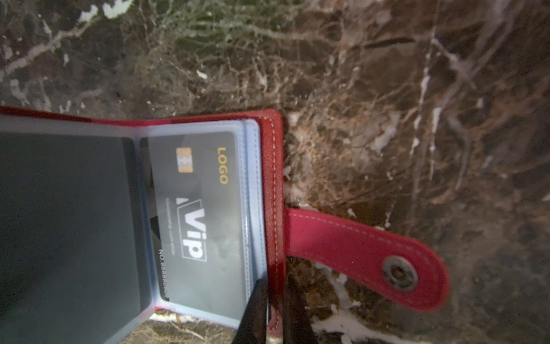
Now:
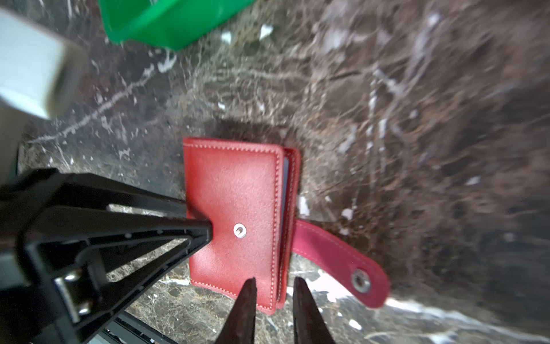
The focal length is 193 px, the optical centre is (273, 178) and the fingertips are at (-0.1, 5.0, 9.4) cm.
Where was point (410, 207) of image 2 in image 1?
[464, 227]
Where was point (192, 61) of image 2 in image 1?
[158, 5]
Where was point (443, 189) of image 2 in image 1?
[510, 206]
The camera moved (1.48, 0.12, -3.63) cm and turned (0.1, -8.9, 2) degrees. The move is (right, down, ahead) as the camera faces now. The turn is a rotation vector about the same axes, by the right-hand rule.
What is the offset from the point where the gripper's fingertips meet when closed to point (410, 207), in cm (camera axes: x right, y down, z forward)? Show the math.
In image 1: (464, 227)
Lens distortion: small
Corrected for the turn = (464, 227) rotated by (-0.1, 8.9, -2) degrees = (537, 229)
Shift in x = 537 - 410 = 127 px
Pixels from centre = 537 - 273 = 264 px
Depth = (focal length * move right - pixels from centre * move ahead) / shift = (193 * 1.48 - 264 * (-3.63)) / 127 = (285.64 - (-958.32)) / 127 = 1243.96 / 127 = 9.8 cm
Right of the camera = (x - centre x) * depth / focal length = (410 - 273) * 9.8 / 193 = 7.0 cm
Down from the camera = (y - centre y) * depth / focal length = (207 - 178) * 9.8 / 193 = 1.5 cm
From the fingertips = (right, down, depth) - fingertips = (7.0, 1.5, 9.8) - (-0.1, 5.0, 9.4) = (7.1, -3.5, 0.4) cm
Between the fingers? no
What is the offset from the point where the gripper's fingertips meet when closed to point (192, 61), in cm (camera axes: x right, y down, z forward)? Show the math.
In image 1: (158, 5)
Lens distortion: small
Corrected for the turn = (158, 5) rotated by (-0.1, 8.9, -2) degrees = (190, 22)
Shift in y = 22 - 61 = -39 px
Pixels from centre = 22 - 178 = -156 px
Depth = (focal length * move down - pixels from centre * move ahead) / shift = (193 * 0.12 - (-156) * (-3.63)) / (-39) = (23.16 - 566.28) / (-39) = -543.12 / (-39) = 13.9 cm
Right of the camera: about -5.9 cm
Down from the camera: about -7.9 cm
From the fingertips = (right, down, depth) - fingertips = (-5.9, -7.9, 13.9) - (-0.1, 5.0, 9.4) = (-5.8, -12.9, 4.5) cm
Between the fingers? no
